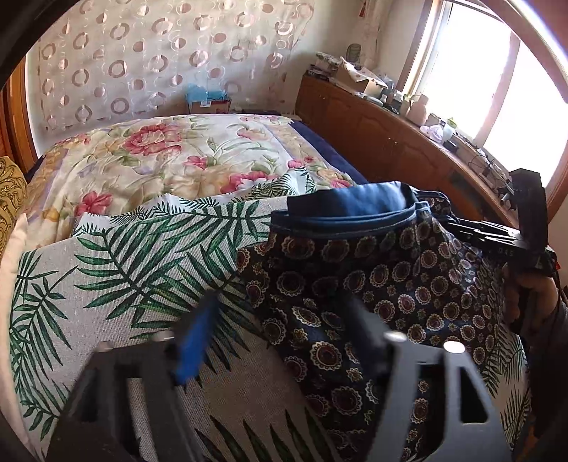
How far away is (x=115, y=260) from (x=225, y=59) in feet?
5.593

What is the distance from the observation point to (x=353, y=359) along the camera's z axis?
0.087 metres

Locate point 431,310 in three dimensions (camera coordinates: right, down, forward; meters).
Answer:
(0.106, 0.050, 0.121)

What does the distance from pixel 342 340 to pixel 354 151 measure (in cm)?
145.3

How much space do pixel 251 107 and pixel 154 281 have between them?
1827mm

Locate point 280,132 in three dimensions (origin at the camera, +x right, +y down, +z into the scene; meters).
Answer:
(0.003, -0.491, 0.934)

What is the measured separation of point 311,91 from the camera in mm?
1492

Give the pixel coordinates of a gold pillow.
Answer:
(10, 198)

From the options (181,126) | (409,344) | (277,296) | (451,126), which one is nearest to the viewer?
(409,344)

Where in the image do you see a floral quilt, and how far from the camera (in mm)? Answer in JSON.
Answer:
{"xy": [170, 156], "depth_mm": 638}

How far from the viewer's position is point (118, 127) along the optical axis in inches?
28.71

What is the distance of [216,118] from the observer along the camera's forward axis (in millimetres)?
921

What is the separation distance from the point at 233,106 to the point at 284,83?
1.583 feet

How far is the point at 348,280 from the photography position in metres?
0.121

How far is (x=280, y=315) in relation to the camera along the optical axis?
10.6 cm

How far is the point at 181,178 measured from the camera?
0.566 metres

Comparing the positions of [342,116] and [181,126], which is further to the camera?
[342,116]

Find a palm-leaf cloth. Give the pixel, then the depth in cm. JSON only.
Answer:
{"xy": [142, 269], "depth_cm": 11.9}

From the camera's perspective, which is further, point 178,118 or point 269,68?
point 269,68

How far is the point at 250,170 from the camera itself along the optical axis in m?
0.660
